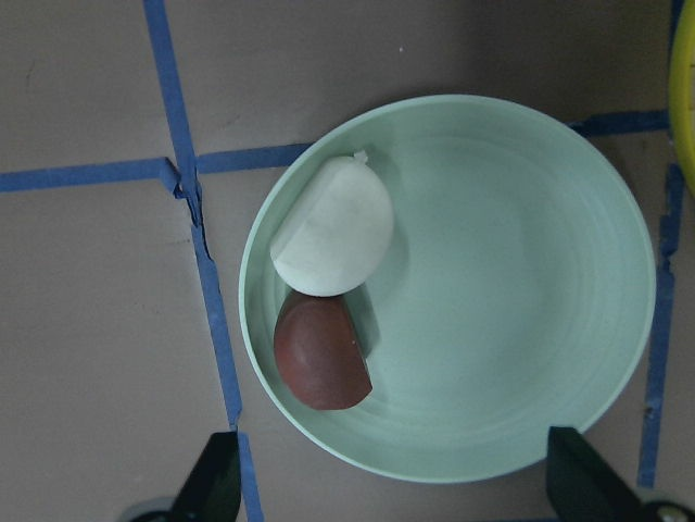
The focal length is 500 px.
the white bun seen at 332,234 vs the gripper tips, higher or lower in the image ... higher
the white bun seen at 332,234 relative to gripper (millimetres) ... 21 to the left / 63 up / 67 forward
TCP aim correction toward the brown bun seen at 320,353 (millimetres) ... 27 to the left / 6 up
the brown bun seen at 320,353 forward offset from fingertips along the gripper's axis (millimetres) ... 78
